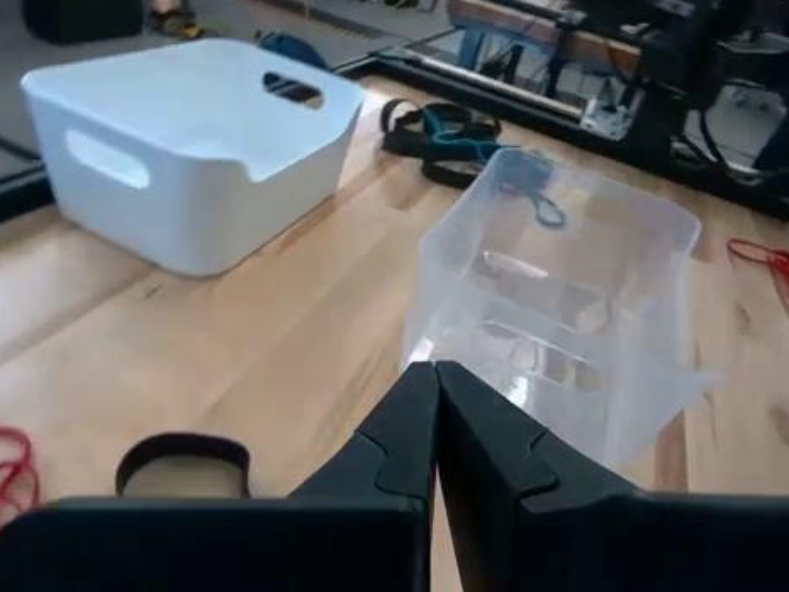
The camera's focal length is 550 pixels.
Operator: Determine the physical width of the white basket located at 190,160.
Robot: 19.8 cm
